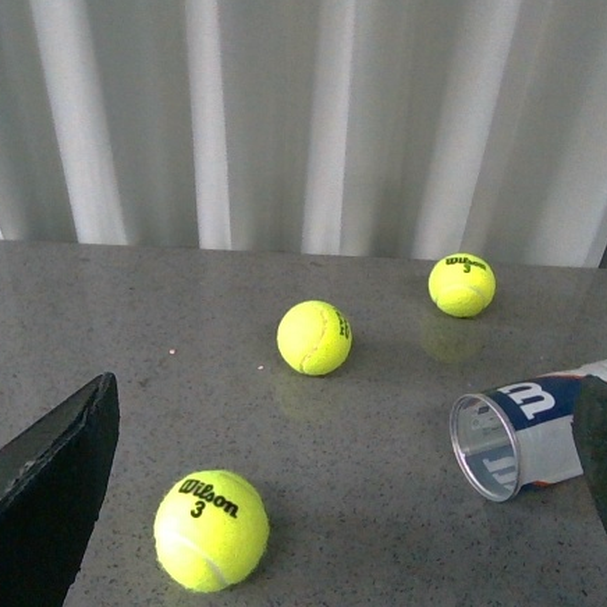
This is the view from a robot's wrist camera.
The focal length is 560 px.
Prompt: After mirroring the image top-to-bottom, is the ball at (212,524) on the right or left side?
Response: left

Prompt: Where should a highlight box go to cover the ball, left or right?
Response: left

